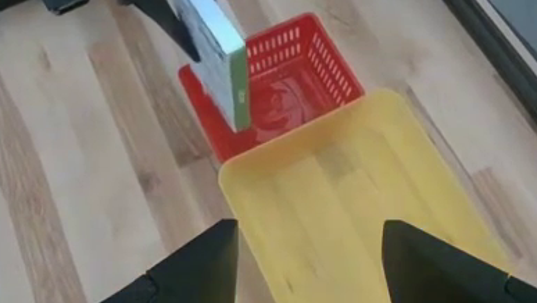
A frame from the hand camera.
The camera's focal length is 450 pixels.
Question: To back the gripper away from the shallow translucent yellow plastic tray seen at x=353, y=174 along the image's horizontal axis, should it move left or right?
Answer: Left.

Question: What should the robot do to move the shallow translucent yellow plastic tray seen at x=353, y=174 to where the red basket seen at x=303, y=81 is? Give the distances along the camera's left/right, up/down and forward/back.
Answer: Left by 1.9 inches, then up by 4.0 inches, then forward by 1.5 inches.

